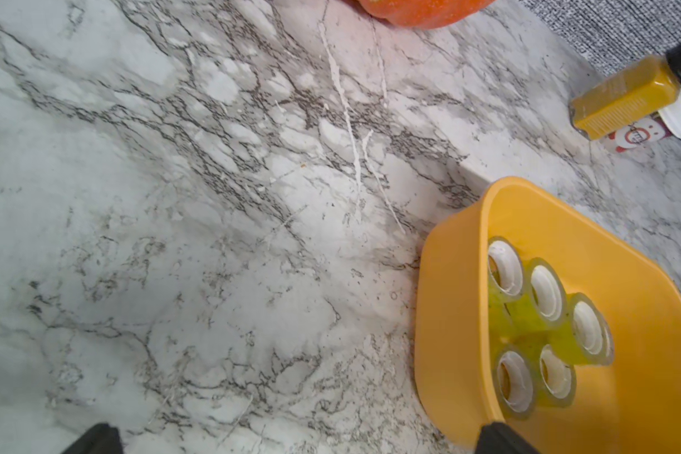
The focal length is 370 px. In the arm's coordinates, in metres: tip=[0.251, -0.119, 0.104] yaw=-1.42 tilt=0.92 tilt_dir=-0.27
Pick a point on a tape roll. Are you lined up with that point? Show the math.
Tape roll: pixel (538, 311)
Spot straight below the gripper: (197, 408)
Gap right in the picture: about 0.212 m
Gap up in the picture: about 0.049 m
Picture right, in the arm's axes = (cos(yaw), sin(yaw)) = (cos(-1.42), sin(-1.42)) = (0.150, -0.989)
Picture up, in the arm's axes = (-sin(yaw), cos(yaw)) = (0.989, 0.150)
Move = gap right * picture right + gap up * picture up = 0.212 * (0.150, -0.989) + 0.049 * (0.989, 0.150) = (0.080, -0.202) m
New position = tip + move = (0.251, -0.119) + (0.080, -0.202) = (0.331, -0.321) m
Distance to move = sqrt(0.080^2 + (-0.202)^2) = 0.217 m
Lined up (within 0.02 m)? 0.217 >= 0.02, so no
